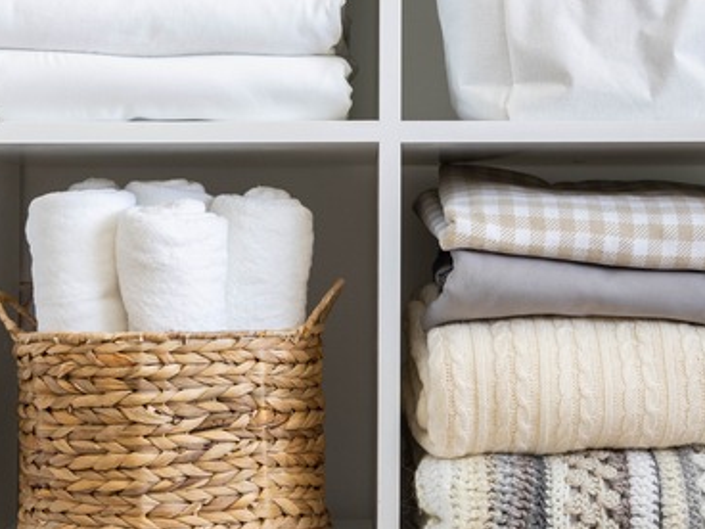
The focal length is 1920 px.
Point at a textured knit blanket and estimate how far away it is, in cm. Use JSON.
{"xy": [617, 506], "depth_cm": 145.6}
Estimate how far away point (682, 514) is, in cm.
145.6
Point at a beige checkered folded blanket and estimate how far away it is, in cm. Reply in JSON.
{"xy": [598, 223], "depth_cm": 147.5}
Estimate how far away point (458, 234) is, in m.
1.46
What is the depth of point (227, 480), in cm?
144.7
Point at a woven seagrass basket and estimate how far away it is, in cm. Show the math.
Pixel: (171, 449)
Edge pixels: (22, 445), (320, 449)
Apparent size = sqrt((320 - 22)**2 + (449 - 445)**2) = 298 px
Real size ~ 22.5 cm
Distance from the camera = focal length * real size / apparent size = 1920 * 22.5 / 298 = 145.0 cm
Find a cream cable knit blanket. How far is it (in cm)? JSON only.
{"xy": [596, 386], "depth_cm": 145.4}
